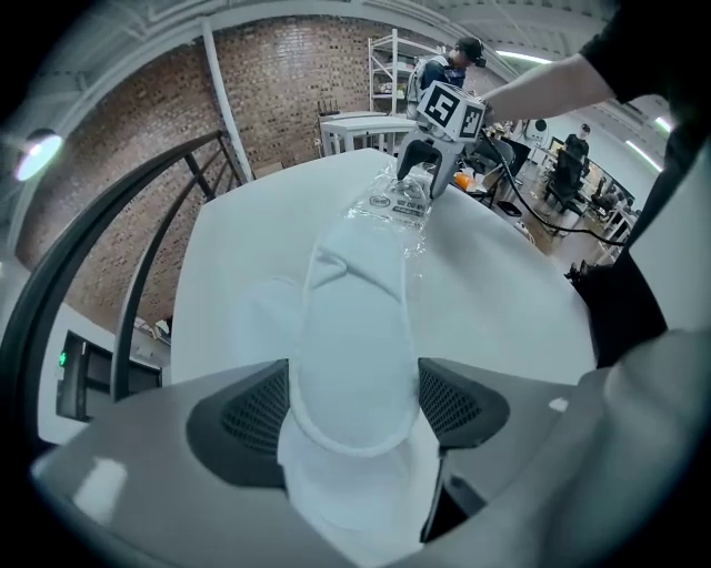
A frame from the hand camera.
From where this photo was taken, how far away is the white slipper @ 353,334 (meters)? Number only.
0.168

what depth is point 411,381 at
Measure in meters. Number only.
0.138

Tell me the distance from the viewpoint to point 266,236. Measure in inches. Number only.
10.6

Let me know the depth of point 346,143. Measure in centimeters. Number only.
103.1

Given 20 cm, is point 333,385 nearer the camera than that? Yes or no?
yes

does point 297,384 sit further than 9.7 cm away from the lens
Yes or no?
yes

